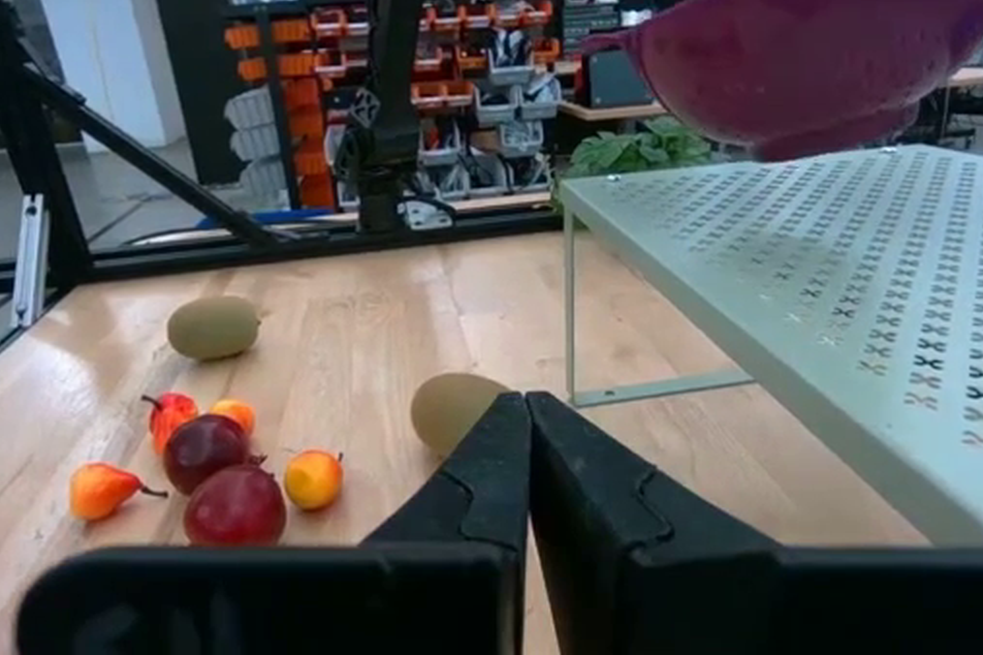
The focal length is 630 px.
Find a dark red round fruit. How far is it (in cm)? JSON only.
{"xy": [235, 508], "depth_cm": 29.6}
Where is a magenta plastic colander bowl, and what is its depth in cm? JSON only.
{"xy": [795, 62], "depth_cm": 20.9}
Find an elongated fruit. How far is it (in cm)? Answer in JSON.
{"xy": [105, 487], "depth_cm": 34.6}
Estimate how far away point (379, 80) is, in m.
0.655
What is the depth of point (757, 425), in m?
0.387
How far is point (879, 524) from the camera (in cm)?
30.7
